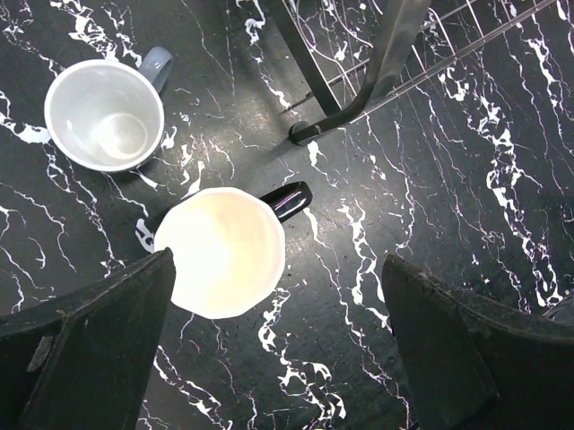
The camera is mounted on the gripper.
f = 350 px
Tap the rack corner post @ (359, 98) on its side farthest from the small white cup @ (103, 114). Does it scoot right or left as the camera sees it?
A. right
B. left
B
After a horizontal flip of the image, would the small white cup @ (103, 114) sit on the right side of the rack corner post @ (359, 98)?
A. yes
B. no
A
